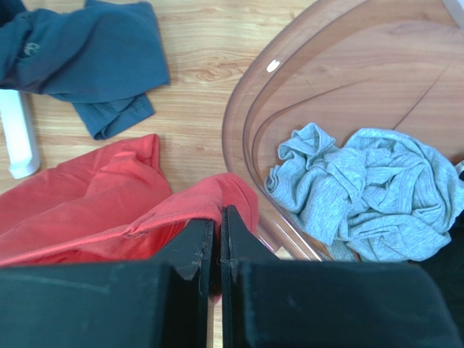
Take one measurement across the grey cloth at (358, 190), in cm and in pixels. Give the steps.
Actual span ≈ 19.2 cm
Edge pixels: (278, 151), (449, 235)
Apparent span = √((449 − 278)² + (235 − 151)²) = 191 px
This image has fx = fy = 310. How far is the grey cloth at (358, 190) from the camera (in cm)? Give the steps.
Distance = focal length × actual span ÷ apparent span = 310 × 19.2 ÷ 191 = 31.2 cm
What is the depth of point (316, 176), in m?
0.320
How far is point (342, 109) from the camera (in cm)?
37.6
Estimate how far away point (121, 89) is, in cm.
39.3
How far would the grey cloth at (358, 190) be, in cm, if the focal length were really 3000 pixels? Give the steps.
Distance = focal length × actual span ÷ apparent span = 3000 × 19.2 ÷ 191 = 301.6 cm
